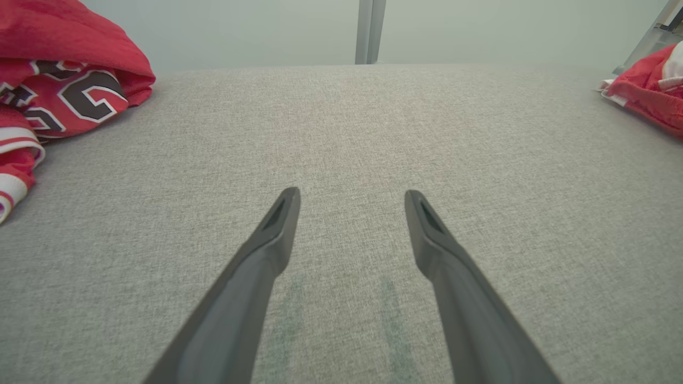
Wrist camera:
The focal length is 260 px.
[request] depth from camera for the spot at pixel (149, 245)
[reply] It's roughly 0.141 meters from the lens.
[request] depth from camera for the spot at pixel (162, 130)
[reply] It's roughly 0.210 meters from the lens.
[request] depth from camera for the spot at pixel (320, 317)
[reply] It's roughly 0.124 meters from the lens.
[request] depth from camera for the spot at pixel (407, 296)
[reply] It's roughly 0.132 meters from the lens.
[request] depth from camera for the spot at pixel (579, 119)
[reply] It's roughly 0.267 meters from the lens.
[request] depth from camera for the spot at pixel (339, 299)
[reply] It's roughly 0.129 meters from the lens.
